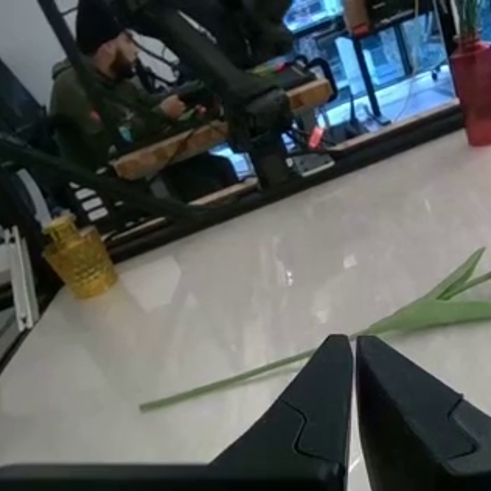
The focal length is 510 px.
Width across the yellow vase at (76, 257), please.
70 mm

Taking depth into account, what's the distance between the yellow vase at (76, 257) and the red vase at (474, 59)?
545 mm

